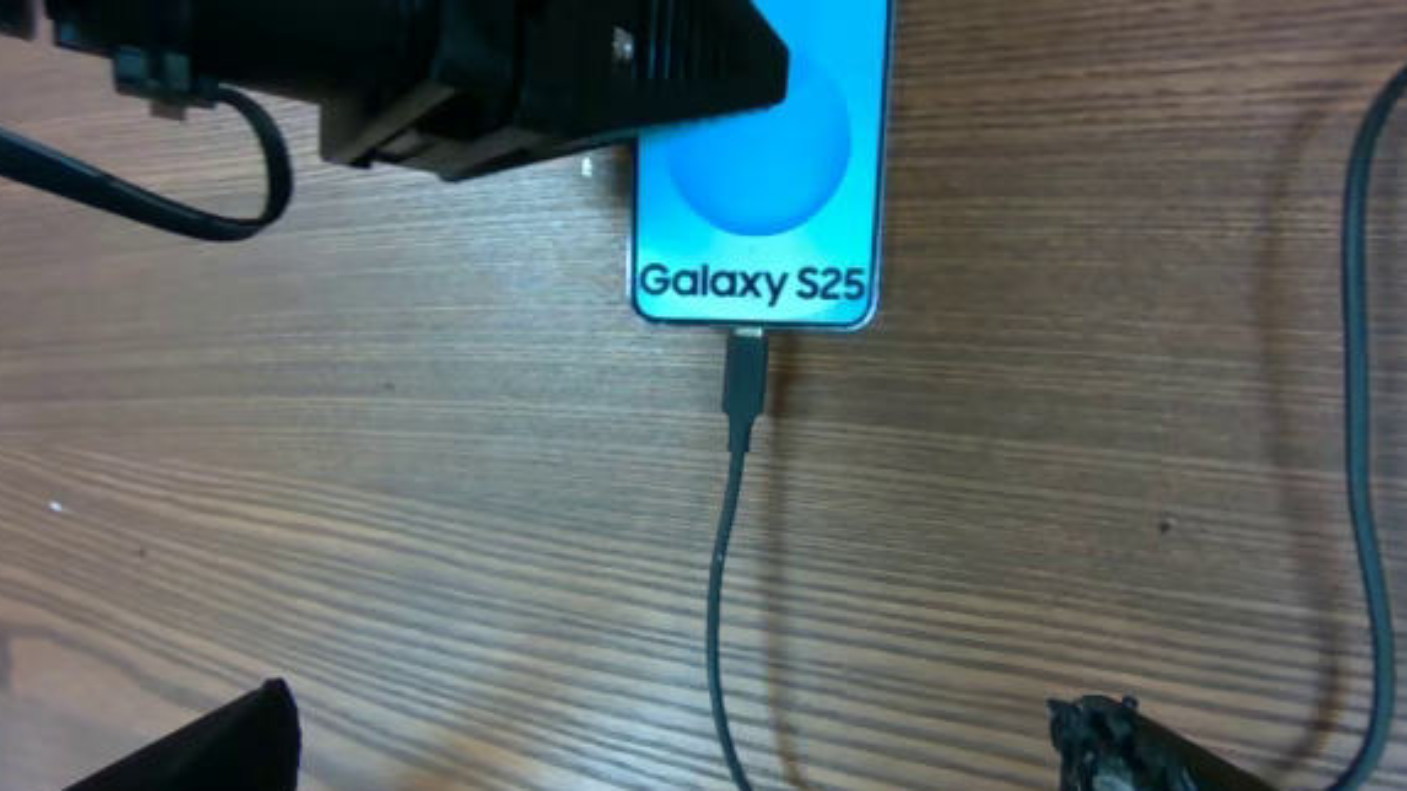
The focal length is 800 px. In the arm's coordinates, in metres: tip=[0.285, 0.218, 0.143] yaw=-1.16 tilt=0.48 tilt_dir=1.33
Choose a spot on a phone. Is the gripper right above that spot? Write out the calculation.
Phone: pixel (757, 183)
Going straight down, the gripper lands at: (885, 490)
Offset right in the picture ~ -0.038 m
Offset up in the picture ~ 0.088 m
Picture right, in the arm's axes = (cos(yaw), sin(yaw)) = (cos(-1.16), sin(-1.16)) = (0.399, -0.917)
Picture up, in the arm's axes = (-sin(yaw), cos(yaw)) = (0.917, 0.399)
Move = offset right * picture right + offset up * picture up = -0.038 * (0.399, -0.917) + 0.088 * (0.917, 0.399) = (0.066, 0.070) m
Target = tip + move = (0.285, 0.218) + (0.066, 0.070) = (0.351, 0.288) m
Distance to move = sqrt(0.066**2 + 0.070**2) = 0.096 m
Lined up (within 0.02 m)? 0.096 >= 0.02, so no
